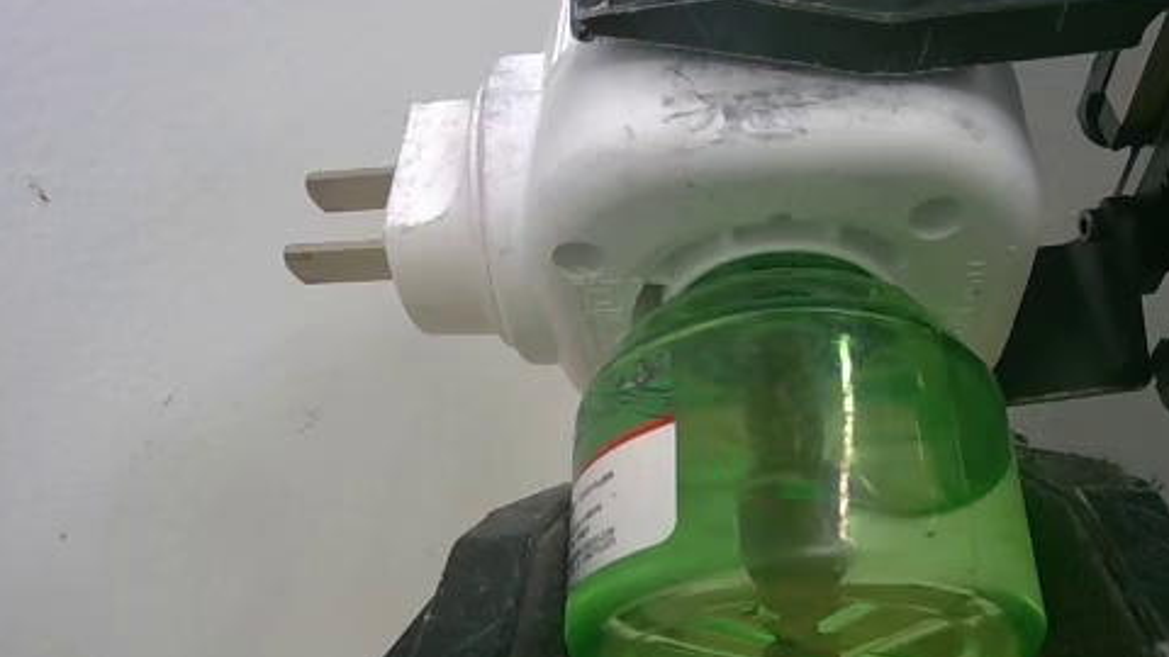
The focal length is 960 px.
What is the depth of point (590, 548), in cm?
7.8
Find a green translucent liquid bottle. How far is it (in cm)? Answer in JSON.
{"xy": [802, 548], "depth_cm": 7.1}
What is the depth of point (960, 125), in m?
0.08
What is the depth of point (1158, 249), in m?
0.13
